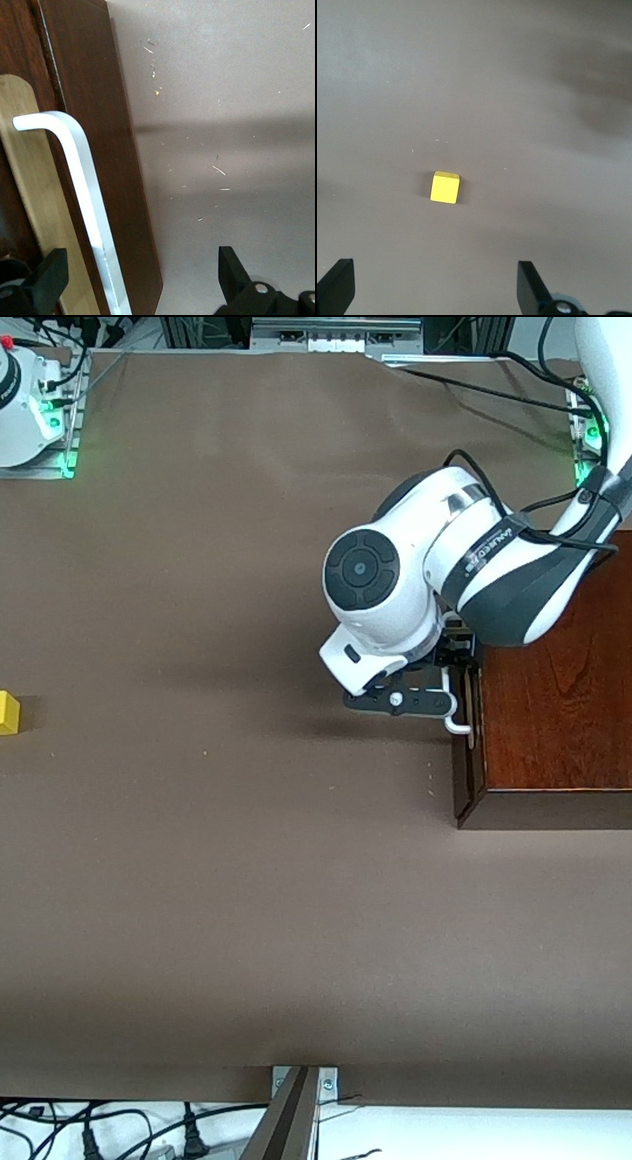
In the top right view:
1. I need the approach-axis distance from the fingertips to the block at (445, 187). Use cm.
37 centimeters
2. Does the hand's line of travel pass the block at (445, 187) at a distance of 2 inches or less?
yes
